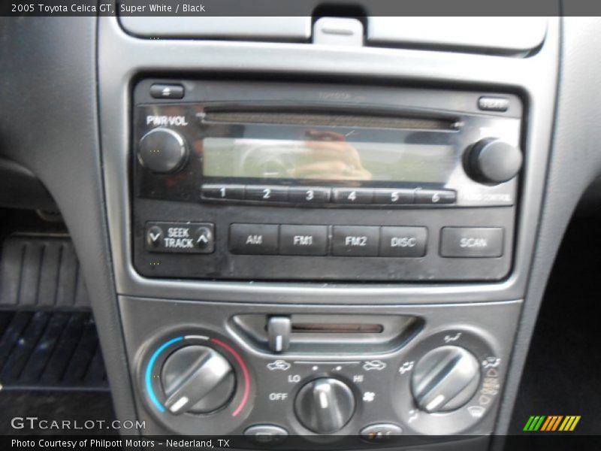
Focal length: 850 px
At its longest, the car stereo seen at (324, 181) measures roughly 0.198 metres.
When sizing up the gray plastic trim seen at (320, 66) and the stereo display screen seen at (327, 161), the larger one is the gray plastic trim.
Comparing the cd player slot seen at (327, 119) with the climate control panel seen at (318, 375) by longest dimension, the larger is the climate control panel.
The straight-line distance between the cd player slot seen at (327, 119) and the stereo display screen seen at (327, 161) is 0.022 metres.
